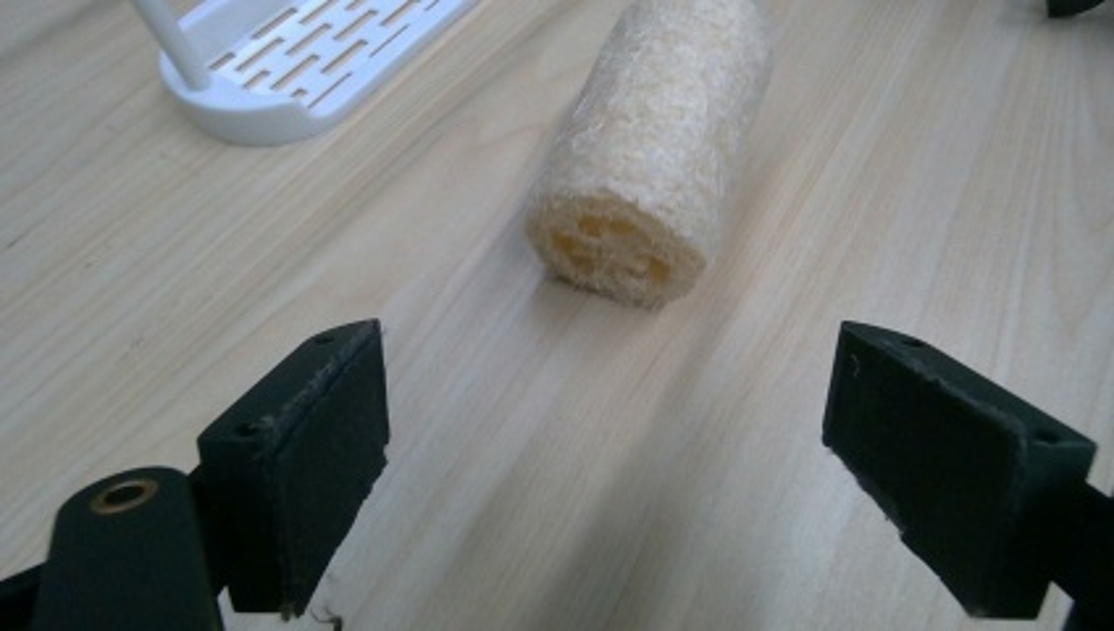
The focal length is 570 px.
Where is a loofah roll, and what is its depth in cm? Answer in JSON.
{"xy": [658, 140], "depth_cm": 12.8}
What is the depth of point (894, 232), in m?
0.173
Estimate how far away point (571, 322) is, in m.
0.157
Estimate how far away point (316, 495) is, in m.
0.070
